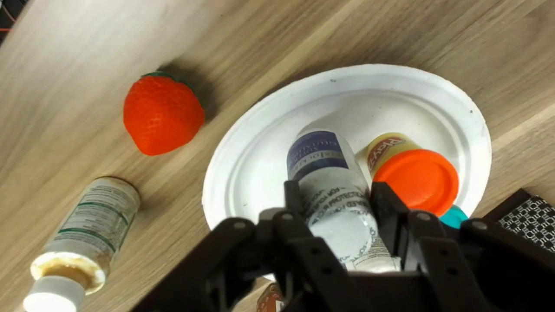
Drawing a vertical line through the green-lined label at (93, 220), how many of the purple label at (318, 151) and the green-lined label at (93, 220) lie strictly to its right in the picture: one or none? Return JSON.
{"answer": "one"}
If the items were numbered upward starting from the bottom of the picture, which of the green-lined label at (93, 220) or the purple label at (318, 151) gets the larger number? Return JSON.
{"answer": "the purple label"}
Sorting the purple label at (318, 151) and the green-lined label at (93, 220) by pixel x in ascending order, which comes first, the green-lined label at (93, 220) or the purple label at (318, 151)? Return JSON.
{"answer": "the green-lined label"}
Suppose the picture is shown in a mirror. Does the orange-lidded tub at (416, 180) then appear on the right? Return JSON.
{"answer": "no"}
